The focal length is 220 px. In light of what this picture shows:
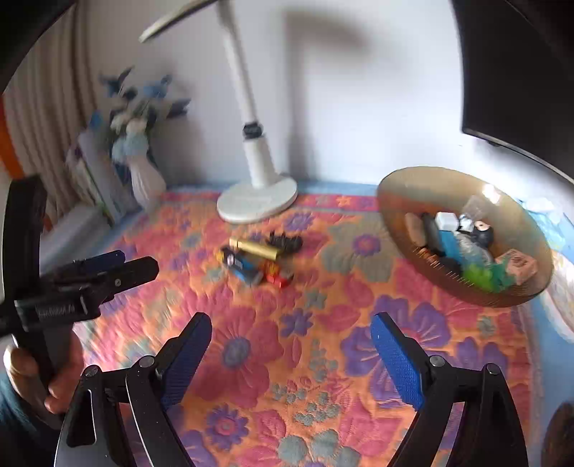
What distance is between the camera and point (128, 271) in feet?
0.402

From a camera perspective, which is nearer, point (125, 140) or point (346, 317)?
point (346, 317)

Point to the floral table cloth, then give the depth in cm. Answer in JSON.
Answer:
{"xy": [251, 359], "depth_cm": 19.5}

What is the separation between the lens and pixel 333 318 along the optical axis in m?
0.216

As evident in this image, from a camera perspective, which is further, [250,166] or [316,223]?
[250,166]

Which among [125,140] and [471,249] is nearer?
[471,249]

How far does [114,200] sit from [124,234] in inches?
6.69

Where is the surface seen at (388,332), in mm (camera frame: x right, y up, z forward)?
(45, -35, 90)

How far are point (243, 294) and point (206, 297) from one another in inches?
1.94

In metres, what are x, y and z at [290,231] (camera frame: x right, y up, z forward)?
(0.002, 0.035, 0.330)

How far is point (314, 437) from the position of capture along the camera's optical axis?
13.2cm

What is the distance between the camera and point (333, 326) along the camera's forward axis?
0.209 metres

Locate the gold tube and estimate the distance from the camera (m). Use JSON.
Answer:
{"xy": [256, 248], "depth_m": 0.292}

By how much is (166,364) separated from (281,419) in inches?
5.18

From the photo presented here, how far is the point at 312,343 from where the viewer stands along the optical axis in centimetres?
20.0

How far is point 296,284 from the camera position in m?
0.256

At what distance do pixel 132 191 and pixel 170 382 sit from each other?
64.9cm

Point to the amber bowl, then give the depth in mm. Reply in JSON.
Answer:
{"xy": [402, 201], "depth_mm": 297}

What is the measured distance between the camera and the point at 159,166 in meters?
0.578

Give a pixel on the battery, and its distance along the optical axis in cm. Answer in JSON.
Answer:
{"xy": [241, 267], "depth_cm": 27.0}

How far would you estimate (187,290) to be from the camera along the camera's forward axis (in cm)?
27.2
